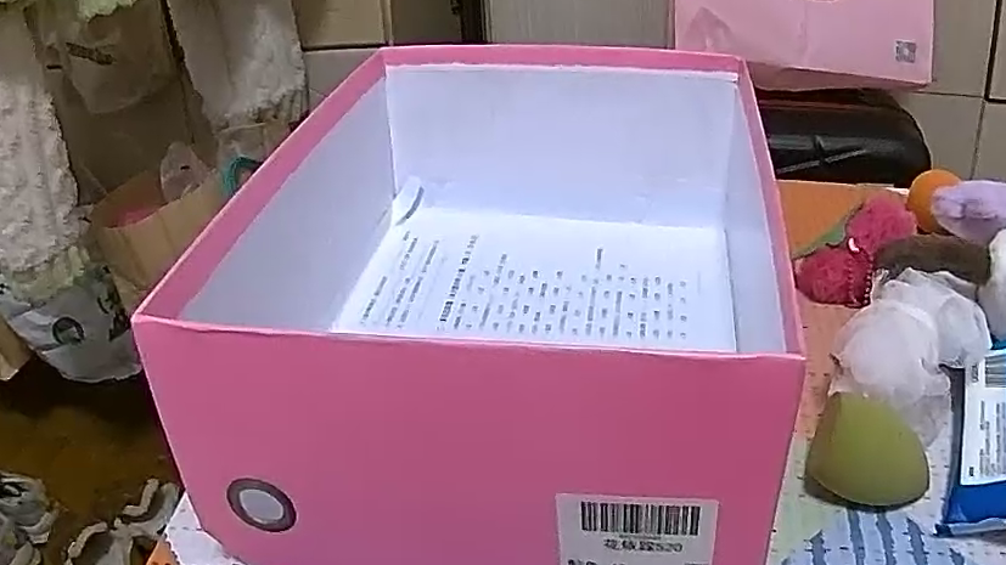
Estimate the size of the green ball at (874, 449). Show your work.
True span ≈ 4.0 cm
Edge pixels: (856, 504), (889, 406)
Span in pixels = √((889 − 856)² + (504 − 406)²) = 103 px
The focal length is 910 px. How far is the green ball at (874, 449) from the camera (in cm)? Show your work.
Depth = focal length × true span ÷ span in pixels = 910 × 4.0 ÷ 103 = 35.3 cm
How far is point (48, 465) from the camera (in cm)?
129.5
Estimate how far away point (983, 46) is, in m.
1.117
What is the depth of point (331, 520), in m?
0.294
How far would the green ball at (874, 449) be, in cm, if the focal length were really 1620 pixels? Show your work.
Depth = focal length × true span ÷ span in pixels = 1620 × 4.0 ÷ 103 = 62.9 cm
